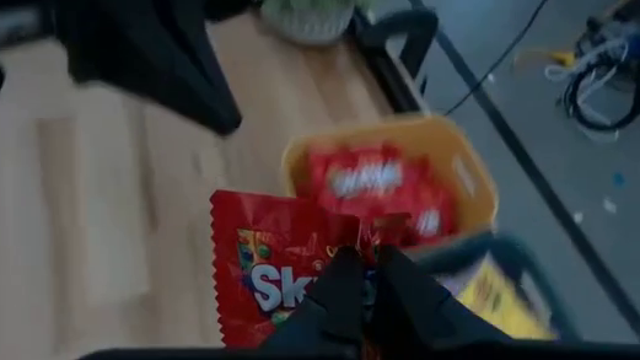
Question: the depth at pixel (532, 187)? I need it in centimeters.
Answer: about 151.4 centimetres

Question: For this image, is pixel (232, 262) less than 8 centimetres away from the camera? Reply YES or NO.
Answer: NO

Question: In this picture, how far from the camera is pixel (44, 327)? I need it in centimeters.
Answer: about 25.9 centimetres

